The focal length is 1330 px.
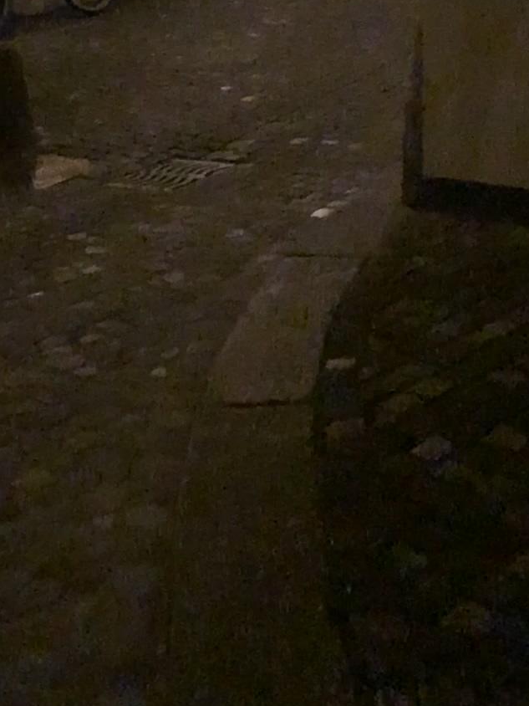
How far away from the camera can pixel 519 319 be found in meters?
3.55

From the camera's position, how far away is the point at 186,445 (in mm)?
3081

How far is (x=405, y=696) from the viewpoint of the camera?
82.5 inches

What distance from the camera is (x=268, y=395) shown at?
3.23 metres

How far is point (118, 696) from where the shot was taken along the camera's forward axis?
7.51 feet

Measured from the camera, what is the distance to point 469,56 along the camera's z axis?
14.4 feet

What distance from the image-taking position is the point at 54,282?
14.2 ft

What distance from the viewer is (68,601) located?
2.54m

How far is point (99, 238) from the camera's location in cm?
476
